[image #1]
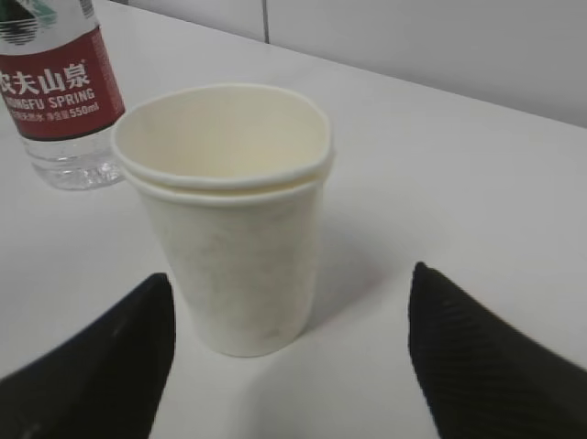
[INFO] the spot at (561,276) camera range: 21 centimeters
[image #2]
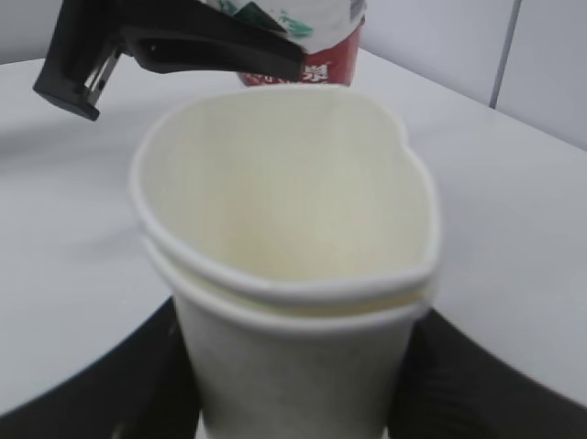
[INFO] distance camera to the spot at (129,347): 8 centimeters
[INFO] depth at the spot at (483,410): 6 centimeters
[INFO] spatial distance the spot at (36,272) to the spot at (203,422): 22 centimeters
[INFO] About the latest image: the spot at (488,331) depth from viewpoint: 22 centimeters
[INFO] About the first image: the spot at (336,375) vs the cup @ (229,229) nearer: the cup @ (229,229)
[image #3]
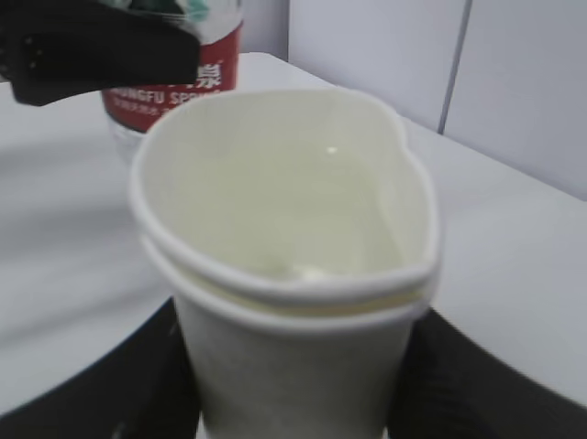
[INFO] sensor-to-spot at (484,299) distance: 25 centimeters
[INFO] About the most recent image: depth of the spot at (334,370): 8 centimeters
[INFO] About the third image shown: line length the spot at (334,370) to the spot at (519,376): 3 centimeters
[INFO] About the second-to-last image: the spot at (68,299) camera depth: 25 centimeters
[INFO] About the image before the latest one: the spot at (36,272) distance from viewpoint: 27 centimeters
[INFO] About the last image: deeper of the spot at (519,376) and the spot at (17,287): the spot at (17,287)
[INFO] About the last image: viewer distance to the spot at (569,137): 35 centimeters
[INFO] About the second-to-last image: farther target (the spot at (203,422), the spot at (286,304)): the spot at (203,422)
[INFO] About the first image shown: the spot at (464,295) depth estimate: 10 centimeters
